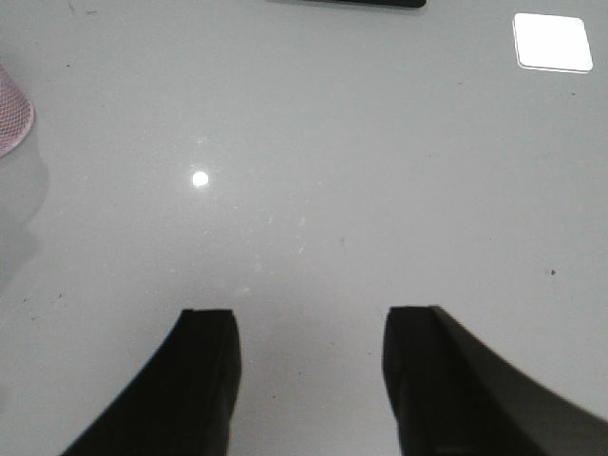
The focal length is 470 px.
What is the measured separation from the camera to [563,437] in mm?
66

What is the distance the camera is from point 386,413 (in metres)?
0.289

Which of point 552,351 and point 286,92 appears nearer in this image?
point 552,351

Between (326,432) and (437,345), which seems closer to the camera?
(437,345)

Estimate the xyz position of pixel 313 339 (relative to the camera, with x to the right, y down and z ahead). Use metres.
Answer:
(0.008, 0.081, 0.310)

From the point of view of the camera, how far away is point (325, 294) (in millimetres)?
325

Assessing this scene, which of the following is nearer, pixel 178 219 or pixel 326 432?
pixel 326 432

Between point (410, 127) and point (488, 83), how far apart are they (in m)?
0.087

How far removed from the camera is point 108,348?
1.008 ft

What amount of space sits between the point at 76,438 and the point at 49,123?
0.810ft

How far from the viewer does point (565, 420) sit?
2.74 inches

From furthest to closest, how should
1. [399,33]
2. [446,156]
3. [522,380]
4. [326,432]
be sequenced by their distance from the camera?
1. [399,33]
2. [446,156]
3. [326,432]
4. [522,380]

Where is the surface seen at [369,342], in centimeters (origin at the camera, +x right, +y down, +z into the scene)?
(4.5, 8.3, 30.9)

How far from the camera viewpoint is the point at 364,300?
323mm

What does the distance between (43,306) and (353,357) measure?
8.33 inches

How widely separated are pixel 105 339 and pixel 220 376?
252 mm

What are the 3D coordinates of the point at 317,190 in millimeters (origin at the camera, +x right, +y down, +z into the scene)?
(13, -21, 362)

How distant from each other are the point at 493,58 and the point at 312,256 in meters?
0.255

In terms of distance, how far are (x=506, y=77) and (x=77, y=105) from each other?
1.218ft

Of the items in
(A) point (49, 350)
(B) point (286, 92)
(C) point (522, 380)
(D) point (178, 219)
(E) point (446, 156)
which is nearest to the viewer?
(C) point (522, 380)

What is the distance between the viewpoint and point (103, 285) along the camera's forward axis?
12.84 inches

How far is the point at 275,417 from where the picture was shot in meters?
0.289

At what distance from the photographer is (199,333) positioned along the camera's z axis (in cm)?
9.6
